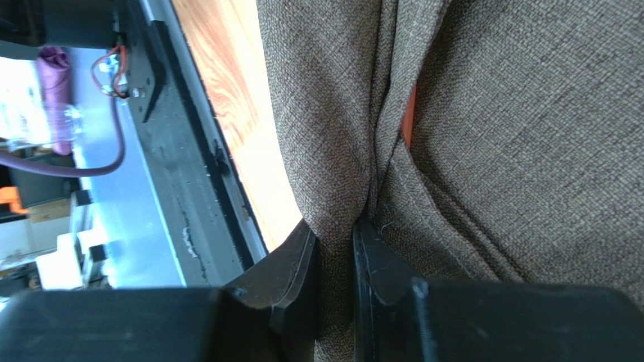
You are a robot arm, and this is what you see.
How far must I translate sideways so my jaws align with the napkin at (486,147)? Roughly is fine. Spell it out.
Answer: five centimetres to the right
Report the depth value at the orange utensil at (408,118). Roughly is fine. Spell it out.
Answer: twelve centimetres
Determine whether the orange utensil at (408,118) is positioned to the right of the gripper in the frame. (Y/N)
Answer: Y
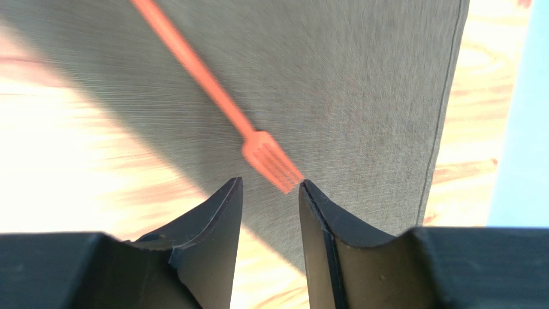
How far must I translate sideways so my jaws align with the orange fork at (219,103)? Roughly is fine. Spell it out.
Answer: three centimetres to the left
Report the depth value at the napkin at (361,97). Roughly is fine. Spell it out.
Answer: twenty-three centimetres
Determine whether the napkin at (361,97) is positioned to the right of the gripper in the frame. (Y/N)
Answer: Y
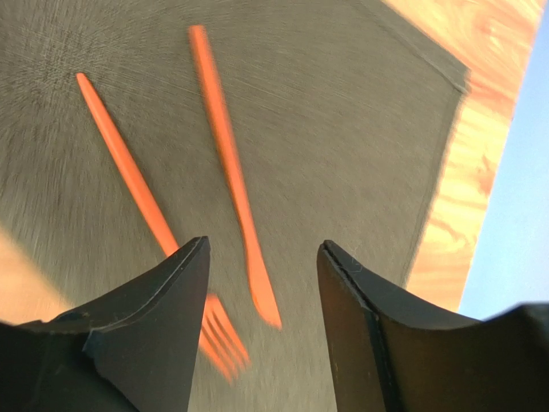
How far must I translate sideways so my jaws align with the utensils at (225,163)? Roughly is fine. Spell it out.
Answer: two centimetres to the left
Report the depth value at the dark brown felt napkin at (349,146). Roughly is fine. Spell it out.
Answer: twenty-seven centimetres
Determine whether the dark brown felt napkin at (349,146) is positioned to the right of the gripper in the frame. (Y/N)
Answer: Y
